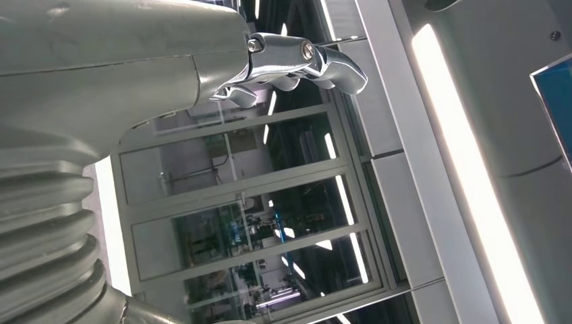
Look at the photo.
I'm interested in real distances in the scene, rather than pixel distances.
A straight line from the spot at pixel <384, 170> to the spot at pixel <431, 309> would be 1.15 metres long.
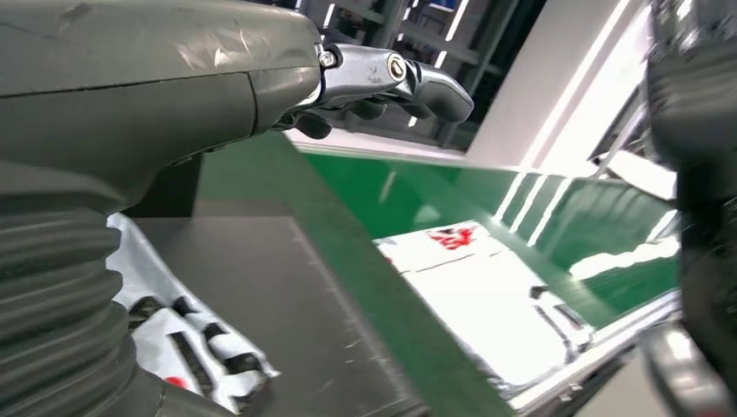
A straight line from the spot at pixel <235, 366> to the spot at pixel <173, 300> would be 0.08 metres long.
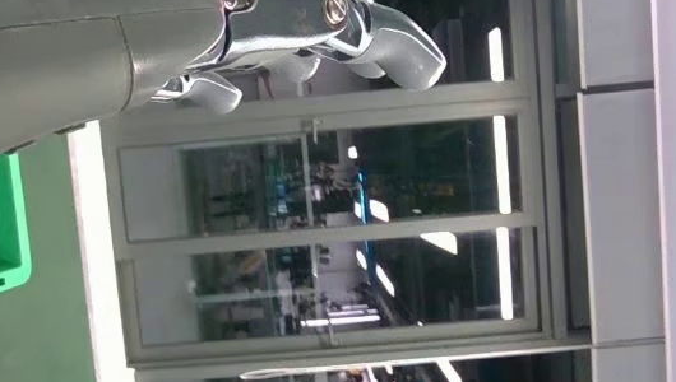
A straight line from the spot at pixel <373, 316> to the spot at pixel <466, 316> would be 0.45 metres long.
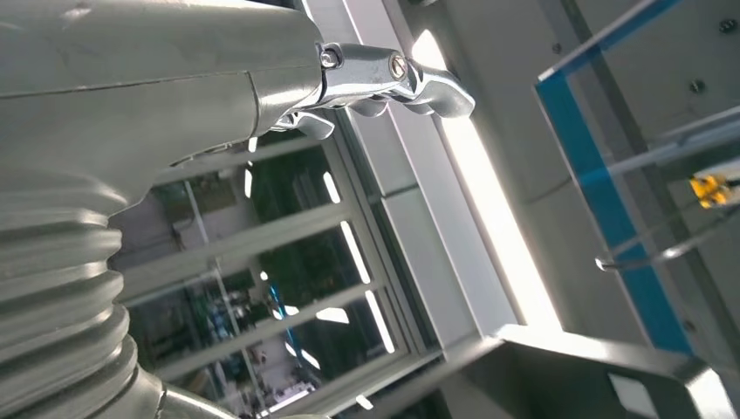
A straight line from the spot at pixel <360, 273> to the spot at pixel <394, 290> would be 0.27 metres long.
